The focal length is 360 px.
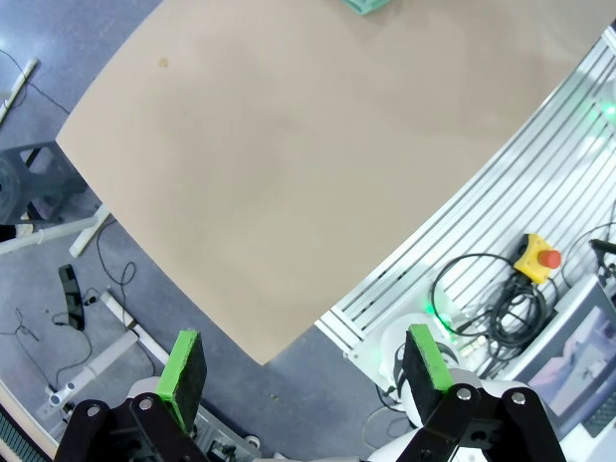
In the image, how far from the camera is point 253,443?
1.627m

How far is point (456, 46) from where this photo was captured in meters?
0.502

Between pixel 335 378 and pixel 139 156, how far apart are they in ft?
4.501

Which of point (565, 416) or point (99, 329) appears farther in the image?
point (99, 329)

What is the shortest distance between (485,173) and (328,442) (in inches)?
61.80

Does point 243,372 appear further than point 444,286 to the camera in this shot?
Yes

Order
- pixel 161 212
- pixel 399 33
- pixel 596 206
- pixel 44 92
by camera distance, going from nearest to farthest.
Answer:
pixel 399 33 → pixel 161 212 → pixel 596 206 → pixel 44 92

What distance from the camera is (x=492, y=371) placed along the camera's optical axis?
2.277 feet

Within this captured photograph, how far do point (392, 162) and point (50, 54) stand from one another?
1938 millimetres

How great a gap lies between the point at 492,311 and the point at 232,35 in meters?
0.723

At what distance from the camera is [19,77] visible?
141.2 cm

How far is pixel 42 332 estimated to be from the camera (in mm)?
1676

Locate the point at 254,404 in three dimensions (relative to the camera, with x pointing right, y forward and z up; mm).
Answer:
(-264, 1630, -856)

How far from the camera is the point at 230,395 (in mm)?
1631

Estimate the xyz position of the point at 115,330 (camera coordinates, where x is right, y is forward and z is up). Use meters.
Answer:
(-0.982, 1.620, -0.503)

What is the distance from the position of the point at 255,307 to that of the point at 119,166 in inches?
13.52

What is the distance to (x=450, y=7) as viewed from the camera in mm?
491

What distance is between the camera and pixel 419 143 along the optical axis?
0.533 meters

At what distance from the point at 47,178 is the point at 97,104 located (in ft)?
3.350

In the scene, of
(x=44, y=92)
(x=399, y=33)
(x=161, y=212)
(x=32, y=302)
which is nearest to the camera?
(x=399, y=33)

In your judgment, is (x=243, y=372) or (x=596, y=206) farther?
(x=243, y=372)

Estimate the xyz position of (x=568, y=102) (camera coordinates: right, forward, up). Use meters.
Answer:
(0.583, 0.621, 0.291)

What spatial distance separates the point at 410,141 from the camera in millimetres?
534
